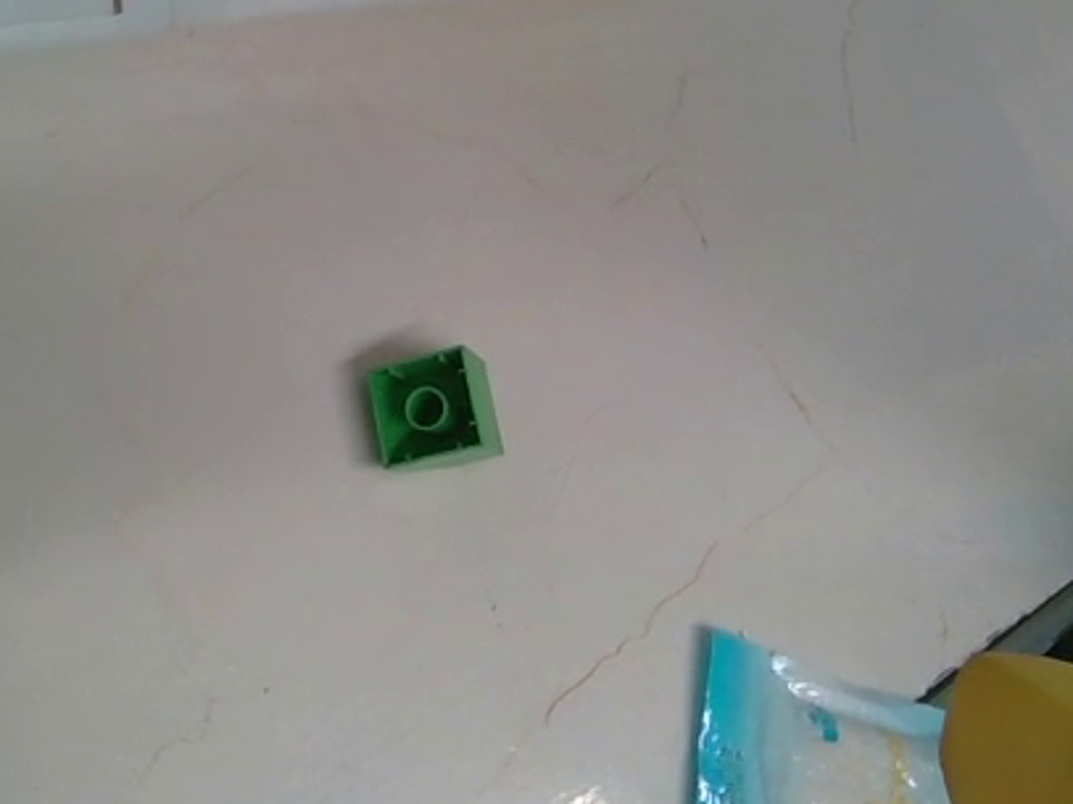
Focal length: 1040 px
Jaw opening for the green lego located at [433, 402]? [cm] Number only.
3.6
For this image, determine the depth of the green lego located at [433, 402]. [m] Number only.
0.318
